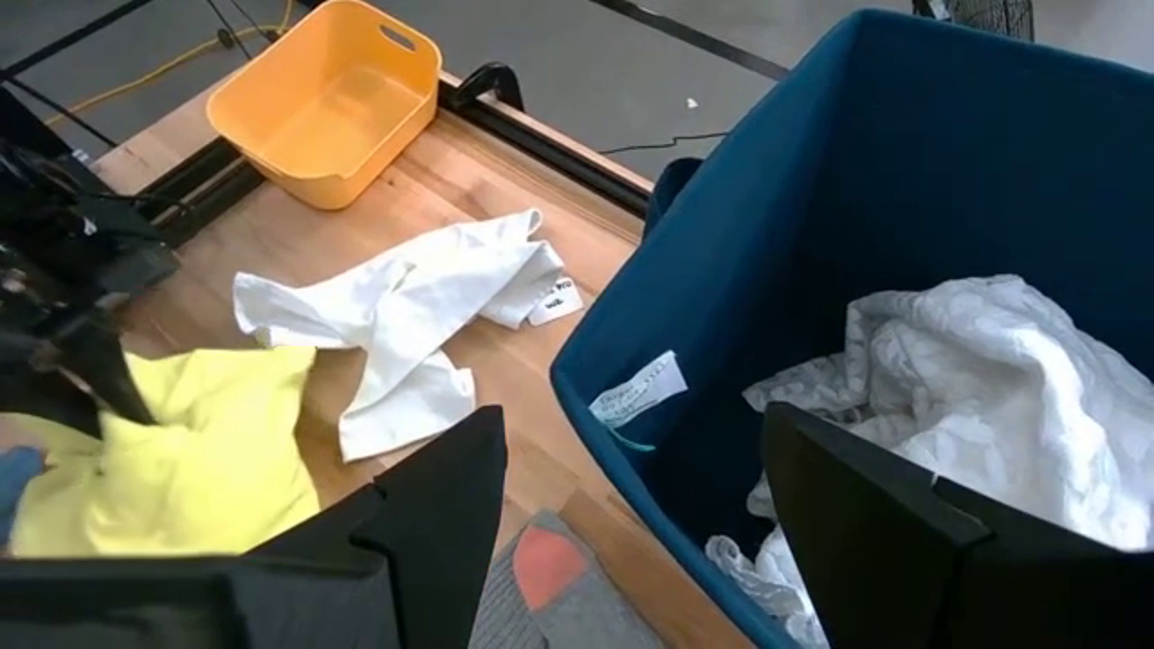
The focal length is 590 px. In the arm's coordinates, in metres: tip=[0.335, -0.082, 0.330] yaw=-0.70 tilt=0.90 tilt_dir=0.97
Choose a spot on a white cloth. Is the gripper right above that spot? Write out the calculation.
White cloth: at (976, 390)
Where the gripper would land: (657, 527)
Error right in the image ≈ 0.171 m
Error up in the image ≈ 0.086 m
Image right, in the arm's axes = (cos(yaw), sin(yaw)) = (cos(-0.70), sin(-0.70)) = (0.765, -0.644)
Image up, in the arm's axes = (-sin(yaw), cos(yaw)) = (0.644, 0.765)
Move = error right × image right + error up × image up = 0.171 × (0.765, -0.644) + 0.086 × (0.644, 0.765) = (0.186, -0.044) m
Goal = tip + move = (0.335, -0.082) + (0.186, -0.044) = (0.521, -0.126) m
Length of the move = √(0.186² + (-0.044)²) = 0.191 m
Lined up (within 0.02 m)? 0.191 ≥ 0.02, so no
